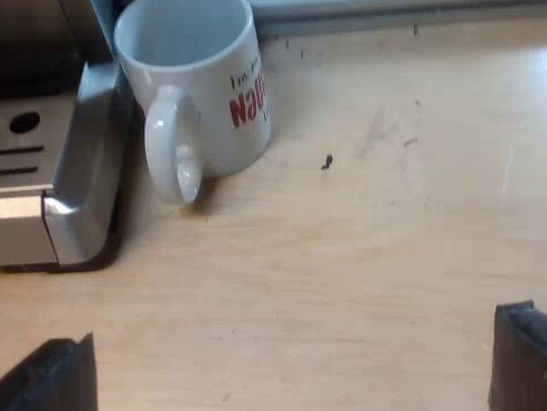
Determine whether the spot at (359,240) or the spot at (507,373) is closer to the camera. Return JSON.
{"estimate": "spot at (507,373)"}
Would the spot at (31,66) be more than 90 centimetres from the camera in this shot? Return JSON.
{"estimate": false}
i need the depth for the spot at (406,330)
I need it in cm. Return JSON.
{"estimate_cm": 35.9}
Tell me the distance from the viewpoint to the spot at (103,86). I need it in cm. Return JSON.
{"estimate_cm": 43.3}
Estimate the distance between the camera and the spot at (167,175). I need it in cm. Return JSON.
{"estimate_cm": 37.8}
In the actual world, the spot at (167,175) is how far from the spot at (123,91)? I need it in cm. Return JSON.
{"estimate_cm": 9.5}
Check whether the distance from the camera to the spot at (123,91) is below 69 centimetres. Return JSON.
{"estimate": true}
